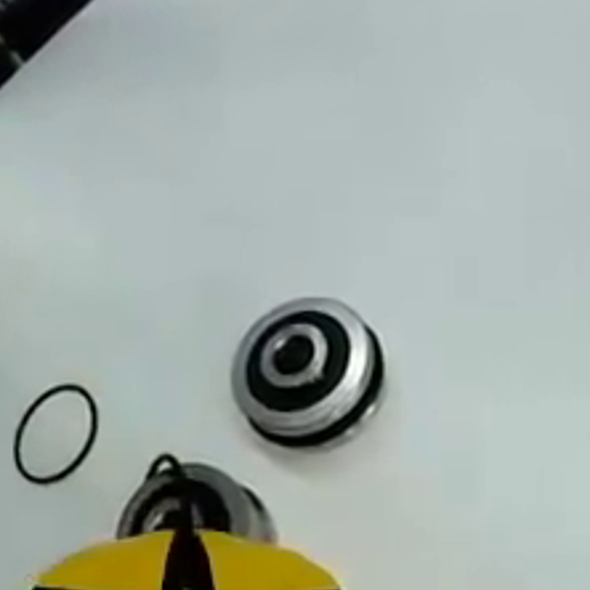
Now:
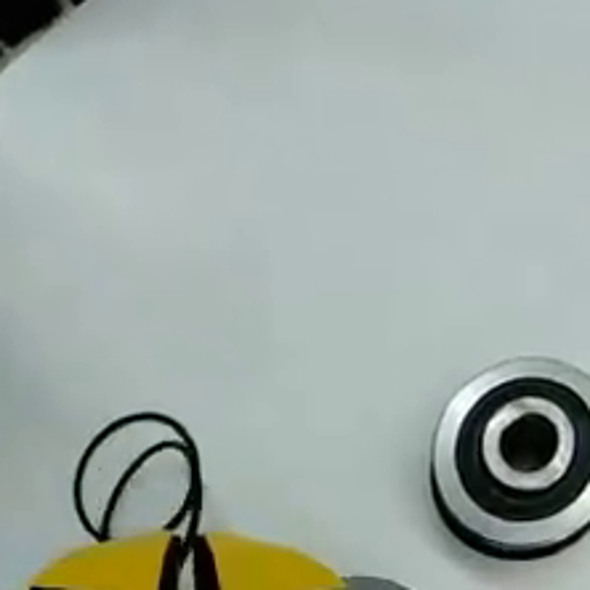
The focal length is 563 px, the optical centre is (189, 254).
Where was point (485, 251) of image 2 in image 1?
[297, 233]
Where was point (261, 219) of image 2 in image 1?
[142, 235]
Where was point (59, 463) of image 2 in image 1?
[4, 435]
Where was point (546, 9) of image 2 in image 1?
[378, 27]
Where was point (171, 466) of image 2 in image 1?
[78, 421]
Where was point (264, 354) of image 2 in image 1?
[140, 332]
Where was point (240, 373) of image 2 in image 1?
[124, 348]
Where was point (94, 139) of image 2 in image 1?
[27, 190]
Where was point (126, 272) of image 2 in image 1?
[48, 289]
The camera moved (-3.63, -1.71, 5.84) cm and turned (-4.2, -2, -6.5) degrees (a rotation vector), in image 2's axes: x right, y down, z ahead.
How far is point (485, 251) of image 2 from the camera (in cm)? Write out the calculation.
Match in image 1: (297, 233)
Lens distortion: too large to triangulate
Estimated depth ≈ 14.7 cm
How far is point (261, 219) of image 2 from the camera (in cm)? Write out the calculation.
Match in image 1: (142, 235)
Lens distortion: small
Corrected for the turn = (142, 235) rotated by (4.2, 2, 6.5) degrees = (166, 190)
Disparity in x = 166 - 261 = -95 px
Pixels from centre = 166 - 189 = -23 px
Depth = (focal length * move right - pixels from centre * move ahead) / disparity = (563 * (-3.63) - (-23) * 5.84) / (-95) = (-2043.69 - (-134.32)) / (-95) = -1909.37 / (-95) = 20.1 cm
